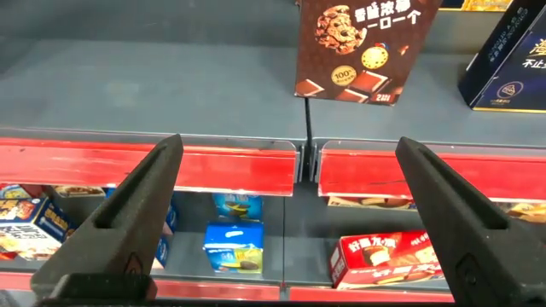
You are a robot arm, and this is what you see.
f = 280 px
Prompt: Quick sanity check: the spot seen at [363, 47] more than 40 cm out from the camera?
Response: No.

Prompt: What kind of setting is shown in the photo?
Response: Store-style shelves with packaged goods

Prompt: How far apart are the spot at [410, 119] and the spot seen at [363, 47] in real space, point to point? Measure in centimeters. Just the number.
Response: 7.5

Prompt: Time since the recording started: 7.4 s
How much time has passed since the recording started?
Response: 7.4 s

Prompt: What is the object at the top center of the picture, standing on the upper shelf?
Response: It is a dark brown package with pictures of a cookie and chocolate on it.

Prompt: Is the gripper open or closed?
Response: Open

